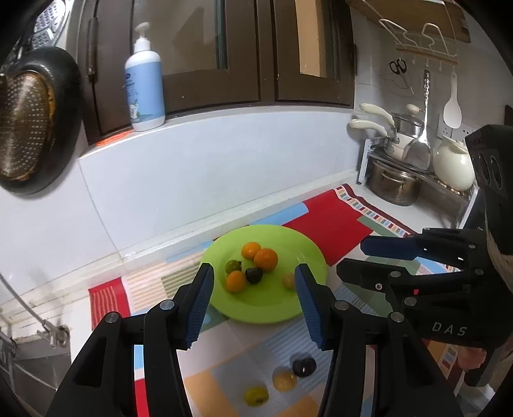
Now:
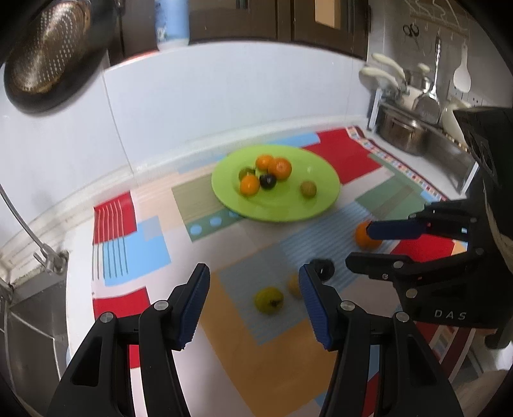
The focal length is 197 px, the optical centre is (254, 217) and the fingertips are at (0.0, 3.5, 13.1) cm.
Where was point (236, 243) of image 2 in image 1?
[225, 342]
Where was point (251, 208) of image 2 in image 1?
[238, 307]
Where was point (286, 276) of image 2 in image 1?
[272, 372]
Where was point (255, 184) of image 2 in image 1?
[241, 281]
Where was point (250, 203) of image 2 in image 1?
[237, 301]
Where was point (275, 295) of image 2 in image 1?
[261, 393]
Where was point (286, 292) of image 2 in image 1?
[271, 387]
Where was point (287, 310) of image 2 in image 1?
[273, 400]
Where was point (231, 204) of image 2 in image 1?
[218, 305]
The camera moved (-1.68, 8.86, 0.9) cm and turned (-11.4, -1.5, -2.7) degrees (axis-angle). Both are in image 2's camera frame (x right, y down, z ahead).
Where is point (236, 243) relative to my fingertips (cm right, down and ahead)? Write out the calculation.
Match in image 1: (225, 342)
Lens distortion: too large to triangulate
Depth ≈ 25.3 cm
Right of the camera = (x − centre x) × depth ÷ focal length = (236 − 254) × 25.3 ÷ 197 = -2.3 cm
Down from the camera = (y − centre y) × depth ÷ focal length = (243 − 217) × 25.3 ÷ 197 = 3.3 cm
Offset = (right, down, depth) − fingertips = (-2.3, 3.3, 25.3) − (0.0, 3.5, 13.1) = (-2.3, -0.2, 12.2) cm
Between the fingers? no
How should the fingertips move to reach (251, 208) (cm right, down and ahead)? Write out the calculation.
Match in image 1: (238, 307)
Lens distortion: too large to triangulate
Depth ≈ 27.8 cm
Right of the camera = (x − centre x) × depth ÷ focal length = (251 − 254) × 27.8 ÷ 197 = -0.4 cm
Down from the camera = (y − centre y) × depth ÷ focal length = (208 − 217) × 27.8 ÷ 197 = -1.3 cm
Offset = (right, down, depth) − fingertips = (-0.4, -1.3, 27.8) − (0.0, 3.5, 13.1) = (-0.4, -4.8, 14.7) cm
Between the fingers? no
